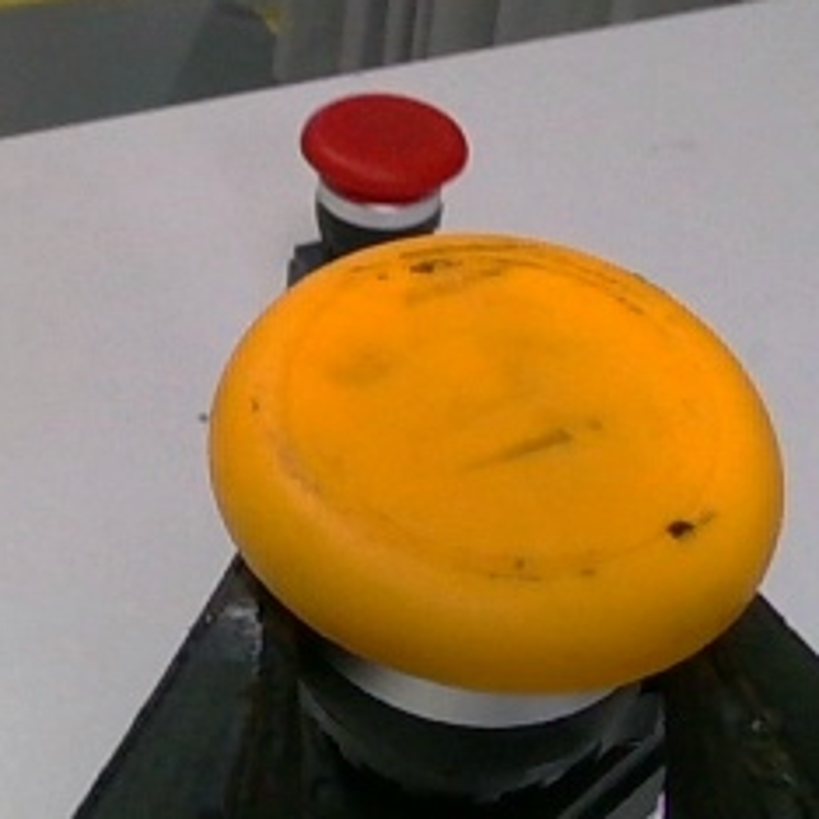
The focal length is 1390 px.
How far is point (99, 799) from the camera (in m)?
0.072
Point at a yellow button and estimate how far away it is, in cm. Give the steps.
Location: (495, 456)
Endpoints: (215, 394), (778, 535)
Apparent span = sqrt((778 - 215)**2 + (535 - 394)**2) = 580 px
True span ~ 3.6 cm
Distance = focal length * true span / apparent span = 1390 * 3.6 / 580 = 8.6 cm
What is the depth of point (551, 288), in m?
0.096
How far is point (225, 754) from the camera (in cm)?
7.5
